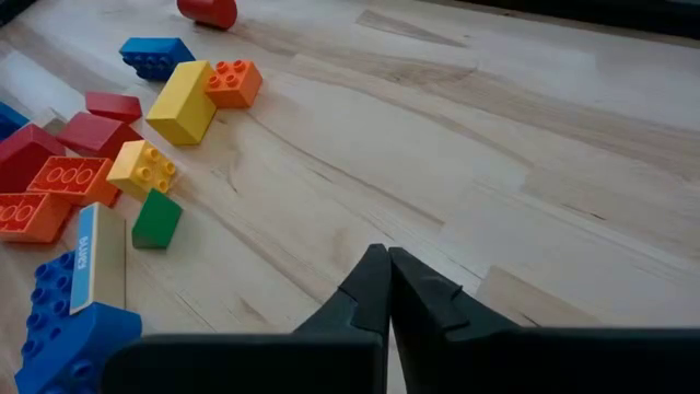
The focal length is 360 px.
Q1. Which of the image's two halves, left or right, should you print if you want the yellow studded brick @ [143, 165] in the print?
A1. Left

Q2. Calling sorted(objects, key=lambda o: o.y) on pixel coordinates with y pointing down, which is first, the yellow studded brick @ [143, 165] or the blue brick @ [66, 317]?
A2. The yellow studded brick

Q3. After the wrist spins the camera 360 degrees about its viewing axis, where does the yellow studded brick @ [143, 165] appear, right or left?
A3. Left

